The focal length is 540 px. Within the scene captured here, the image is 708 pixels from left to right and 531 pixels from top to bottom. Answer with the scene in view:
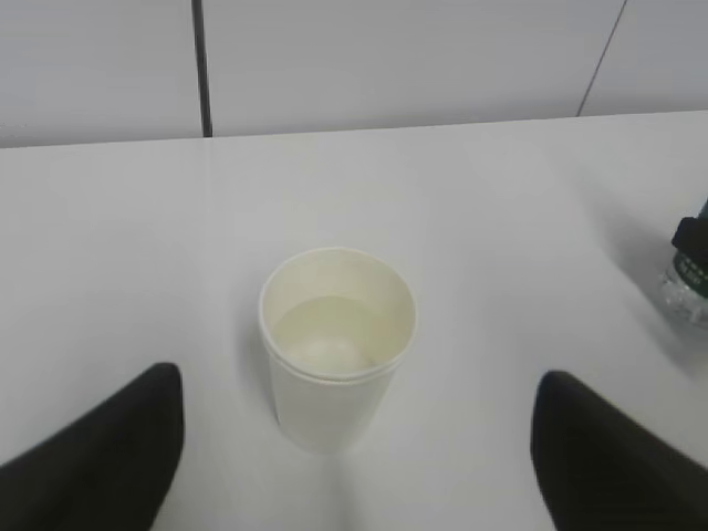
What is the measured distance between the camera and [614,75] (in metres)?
0.556

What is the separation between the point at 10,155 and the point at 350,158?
260 mm

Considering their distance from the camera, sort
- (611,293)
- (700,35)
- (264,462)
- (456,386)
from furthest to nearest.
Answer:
(700,35) → (611,293) → (456,386) → (264,462)

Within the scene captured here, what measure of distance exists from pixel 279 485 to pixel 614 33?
498 millimetres

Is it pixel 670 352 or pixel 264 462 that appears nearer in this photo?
pixel 264 462

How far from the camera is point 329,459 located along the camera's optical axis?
0.268m

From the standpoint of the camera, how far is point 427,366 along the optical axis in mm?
315

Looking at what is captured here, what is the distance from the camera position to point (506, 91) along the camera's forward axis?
532mm

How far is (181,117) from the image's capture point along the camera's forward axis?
1.490ft

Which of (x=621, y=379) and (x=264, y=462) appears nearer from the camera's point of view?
(x=264, y=462)

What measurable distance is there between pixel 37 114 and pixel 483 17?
1.219 feet

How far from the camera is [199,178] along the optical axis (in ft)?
1.376

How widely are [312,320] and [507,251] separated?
17.7cm

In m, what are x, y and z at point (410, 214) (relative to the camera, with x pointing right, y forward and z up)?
(0.044, 0.417, 0.026)

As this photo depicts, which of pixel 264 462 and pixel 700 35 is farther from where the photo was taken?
pixel 700 35

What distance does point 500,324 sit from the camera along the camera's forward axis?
1.131 feet

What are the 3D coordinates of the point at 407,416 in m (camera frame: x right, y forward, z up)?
(0.028, 0.290, -0.090)

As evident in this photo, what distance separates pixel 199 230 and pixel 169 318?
0.078m

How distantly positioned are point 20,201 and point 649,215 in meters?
0.477

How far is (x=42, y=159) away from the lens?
414 millimetres

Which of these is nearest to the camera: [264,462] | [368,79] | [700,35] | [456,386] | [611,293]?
[264,462]

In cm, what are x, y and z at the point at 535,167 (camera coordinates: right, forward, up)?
(16.1, 48.4, 7.1)

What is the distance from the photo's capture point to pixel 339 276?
0.269m
